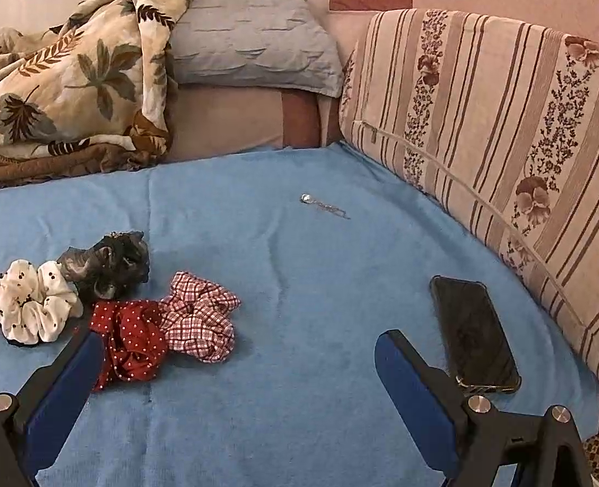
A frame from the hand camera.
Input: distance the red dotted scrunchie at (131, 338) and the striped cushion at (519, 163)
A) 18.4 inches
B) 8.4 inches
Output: A) 18.4 inches
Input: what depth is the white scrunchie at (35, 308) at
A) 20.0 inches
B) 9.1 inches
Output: B) 9.1 inches
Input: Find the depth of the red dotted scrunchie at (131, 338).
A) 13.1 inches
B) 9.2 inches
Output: B) 9.2 inches
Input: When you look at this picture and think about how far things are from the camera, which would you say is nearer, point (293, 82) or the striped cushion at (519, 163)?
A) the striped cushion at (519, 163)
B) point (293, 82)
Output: A) the striped cushion at (519, 163)
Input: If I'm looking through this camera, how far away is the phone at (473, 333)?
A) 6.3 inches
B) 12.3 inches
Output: B) 12.3 inches
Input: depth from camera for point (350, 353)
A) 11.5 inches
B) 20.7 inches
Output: A) 11.5 inches
